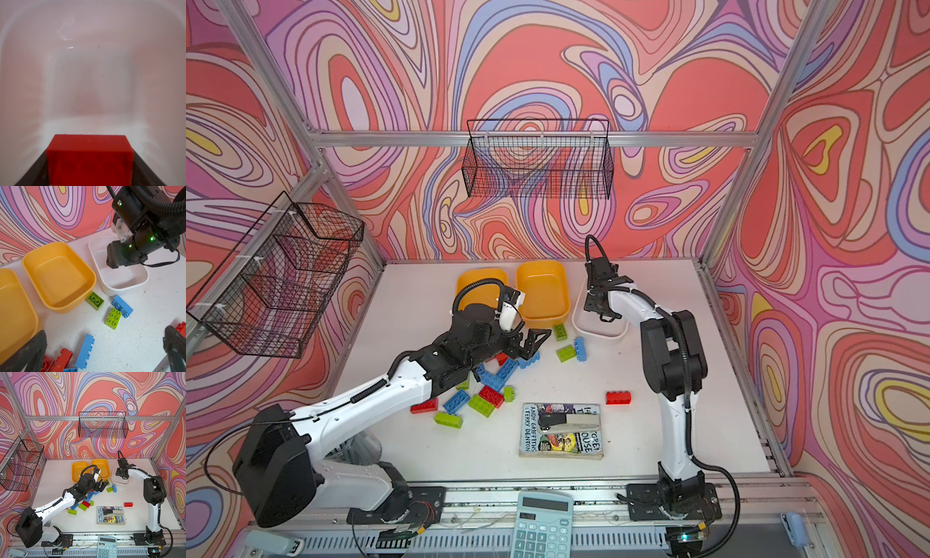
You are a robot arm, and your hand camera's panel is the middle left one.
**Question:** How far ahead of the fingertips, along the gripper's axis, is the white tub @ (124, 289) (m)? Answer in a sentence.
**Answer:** Along the tool axis, the white tub @ (124, 289) sits beyond the tool tip by 0.193 m.

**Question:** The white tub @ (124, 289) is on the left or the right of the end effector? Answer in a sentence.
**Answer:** Measured against the claw, the white tub @ (124, 289) lies right.

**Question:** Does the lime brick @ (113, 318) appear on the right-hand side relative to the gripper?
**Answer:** Yes

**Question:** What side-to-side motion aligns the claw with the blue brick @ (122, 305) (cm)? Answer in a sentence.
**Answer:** The arm's lateral step to align the jaws with the blue brick @ (122, 305) is 7.8 cm right.

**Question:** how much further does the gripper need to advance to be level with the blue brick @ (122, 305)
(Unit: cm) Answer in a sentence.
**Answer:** Along where the gripper points, the separation between its tips and the blue brick @ (122, 305) is 17.9 cm.

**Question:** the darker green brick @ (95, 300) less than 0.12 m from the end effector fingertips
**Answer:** No

